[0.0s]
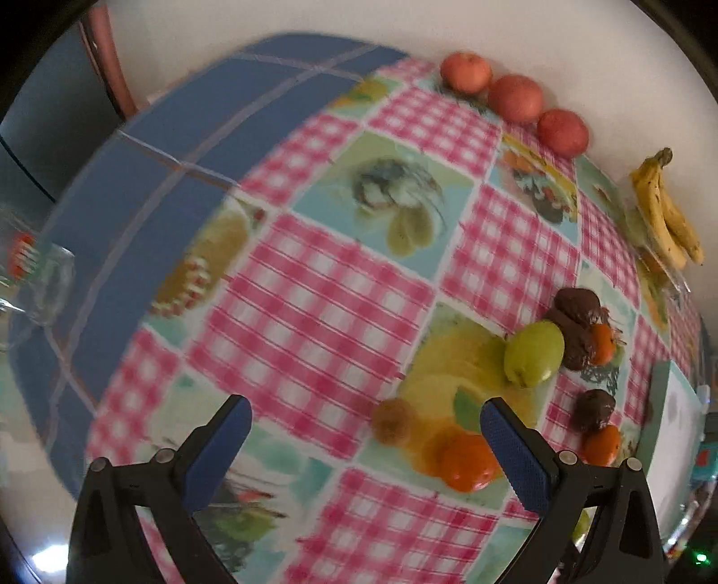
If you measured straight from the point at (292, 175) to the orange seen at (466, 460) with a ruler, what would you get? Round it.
23 cm.

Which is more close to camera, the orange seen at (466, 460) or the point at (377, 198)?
The orange seen at (466, 460).

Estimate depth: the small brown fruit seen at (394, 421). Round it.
14 cm.

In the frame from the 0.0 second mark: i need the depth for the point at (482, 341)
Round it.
18 cm.

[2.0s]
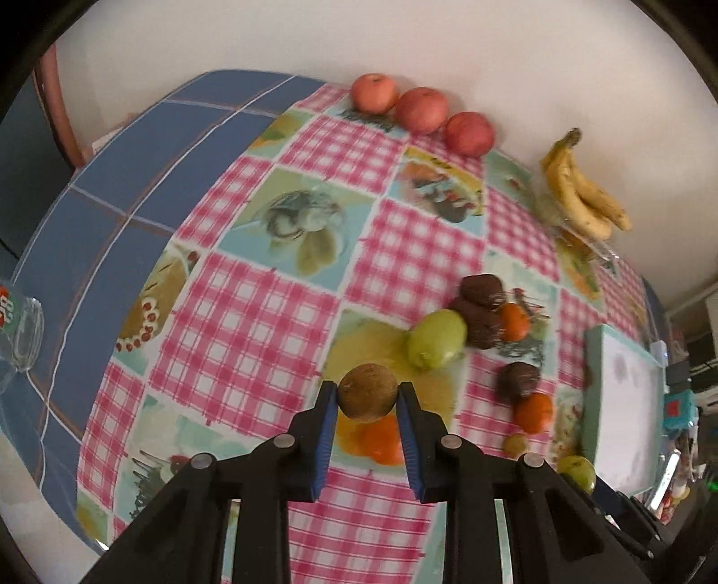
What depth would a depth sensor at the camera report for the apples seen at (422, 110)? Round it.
29 cm.

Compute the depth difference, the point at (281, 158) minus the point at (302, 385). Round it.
7 cm.

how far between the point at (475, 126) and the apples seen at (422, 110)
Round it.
8 cm.

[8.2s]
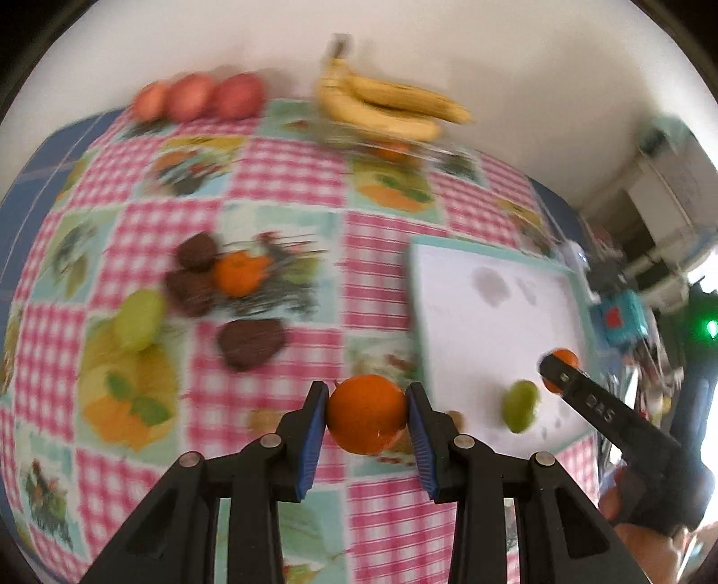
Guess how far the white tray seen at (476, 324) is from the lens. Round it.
26 cm.

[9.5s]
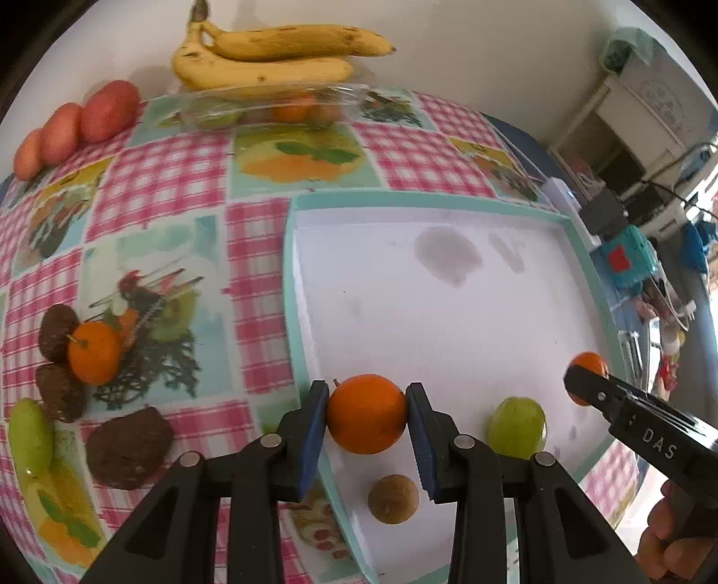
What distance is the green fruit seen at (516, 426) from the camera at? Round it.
12 cm.

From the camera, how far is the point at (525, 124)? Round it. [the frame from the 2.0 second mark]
32 cm.

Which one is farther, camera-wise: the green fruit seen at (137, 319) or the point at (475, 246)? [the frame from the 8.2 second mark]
The point at (475, 246).

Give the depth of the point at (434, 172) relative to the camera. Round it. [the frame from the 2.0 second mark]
30 cm.

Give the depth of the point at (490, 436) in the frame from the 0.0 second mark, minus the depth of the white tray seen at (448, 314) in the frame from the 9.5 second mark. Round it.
-8 cm.

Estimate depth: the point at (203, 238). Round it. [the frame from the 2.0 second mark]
21 cm.

